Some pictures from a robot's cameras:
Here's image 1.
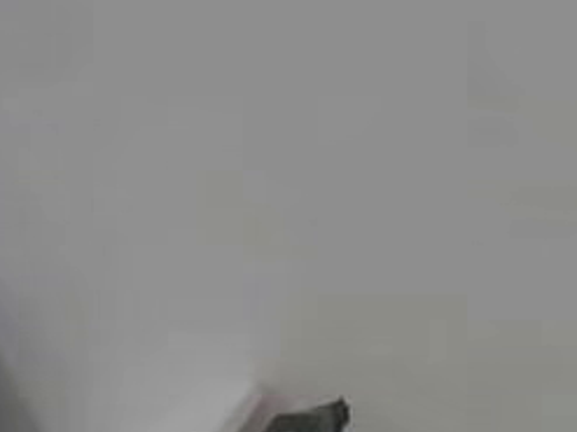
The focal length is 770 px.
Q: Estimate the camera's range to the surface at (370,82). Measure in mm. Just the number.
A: 674
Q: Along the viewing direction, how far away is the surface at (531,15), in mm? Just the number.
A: 621
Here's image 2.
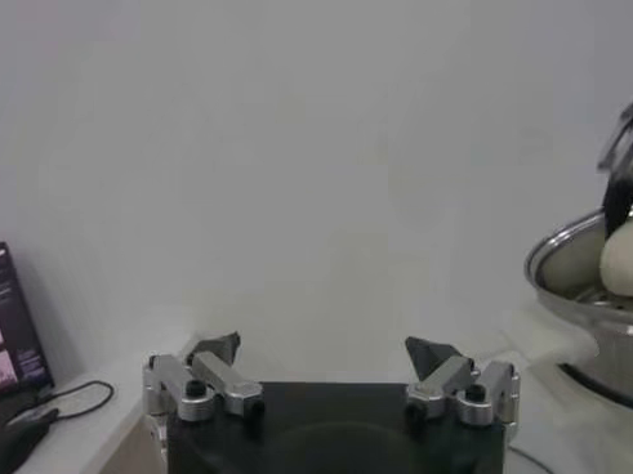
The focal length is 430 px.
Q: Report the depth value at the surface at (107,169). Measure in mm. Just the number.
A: 706
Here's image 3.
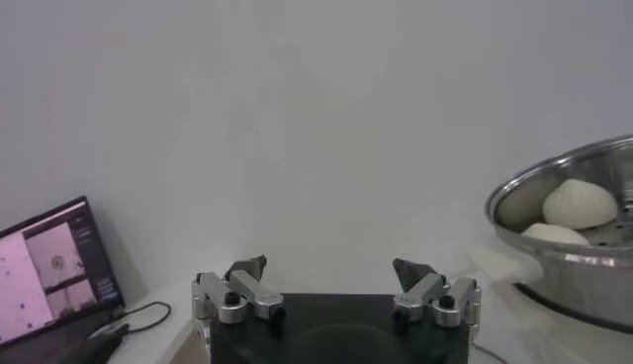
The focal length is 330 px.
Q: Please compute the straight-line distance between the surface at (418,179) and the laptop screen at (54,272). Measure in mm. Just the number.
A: 846
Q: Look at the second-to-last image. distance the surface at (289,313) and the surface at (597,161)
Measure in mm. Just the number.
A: 516
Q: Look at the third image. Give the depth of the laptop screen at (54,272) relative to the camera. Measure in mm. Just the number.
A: 750
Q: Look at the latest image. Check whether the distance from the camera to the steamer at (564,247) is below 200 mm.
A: no
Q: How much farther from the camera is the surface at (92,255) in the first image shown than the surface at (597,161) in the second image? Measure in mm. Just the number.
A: 161
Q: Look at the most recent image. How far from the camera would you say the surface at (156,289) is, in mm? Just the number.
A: 761
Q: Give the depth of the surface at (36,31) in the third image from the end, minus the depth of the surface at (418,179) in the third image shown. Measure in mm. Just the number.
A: 118
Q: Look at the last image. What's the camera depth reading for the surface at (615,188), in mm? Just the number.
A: 429
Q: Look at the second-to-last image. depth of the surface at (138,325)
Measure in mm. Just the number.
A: 733
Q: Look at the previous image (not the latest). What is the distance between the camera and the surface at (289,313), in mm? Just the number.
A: 697
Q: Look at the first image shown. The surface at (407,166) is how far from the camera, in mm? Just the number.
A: 673
